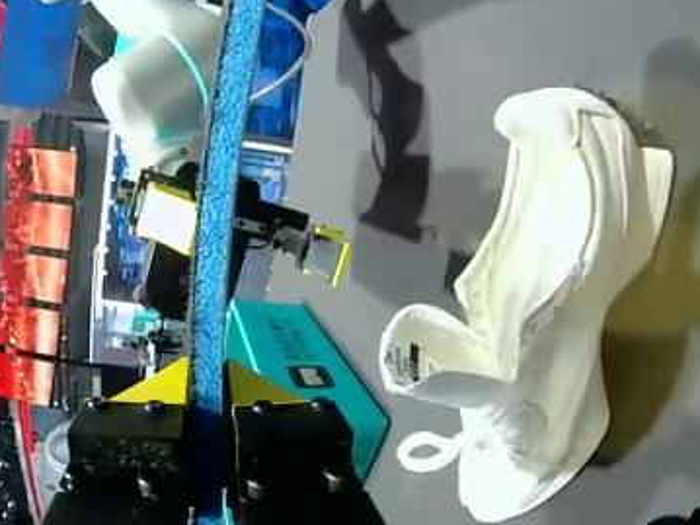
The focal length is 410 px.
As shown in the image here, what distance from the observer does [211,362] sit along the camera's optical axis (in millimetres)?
86

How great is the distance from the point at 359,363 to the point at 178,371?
0.495 m

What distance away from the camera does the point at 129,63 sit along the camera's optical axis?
0.322 meters

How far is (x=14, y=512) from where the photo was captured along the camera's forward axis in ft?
16.277

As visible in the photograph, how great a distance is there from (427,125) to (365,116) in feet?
0.568

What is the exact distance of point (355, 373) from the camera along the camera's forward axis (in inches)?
22.70

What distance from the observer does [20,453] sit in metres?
5.182

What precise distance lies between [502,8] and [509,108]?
0.740 ft

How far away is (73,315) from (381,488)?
667.9 centimetres

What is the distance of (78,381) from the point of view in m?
5.617

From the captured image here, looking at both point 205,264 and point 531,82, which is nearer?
point 205,264

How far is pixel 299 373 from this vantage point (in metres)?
0.537

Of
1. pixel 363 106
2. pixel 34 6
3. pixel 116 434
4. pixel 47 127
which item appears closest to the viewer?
pixel 116 434

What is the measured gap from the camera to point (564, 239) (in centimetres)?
20.2

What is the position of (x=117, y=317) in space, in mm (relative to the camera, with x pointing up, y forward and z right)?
(-947, 5707, -3556)

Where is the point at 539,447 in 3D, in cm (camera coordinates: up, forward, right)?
(-11.4, 21.9, 12.5)

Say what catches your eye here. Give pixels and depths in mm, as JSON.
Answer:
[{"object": "insole", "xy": [238, 96], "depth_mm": 76}]

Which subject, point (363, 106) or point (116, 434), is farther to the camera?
point (363, 106)
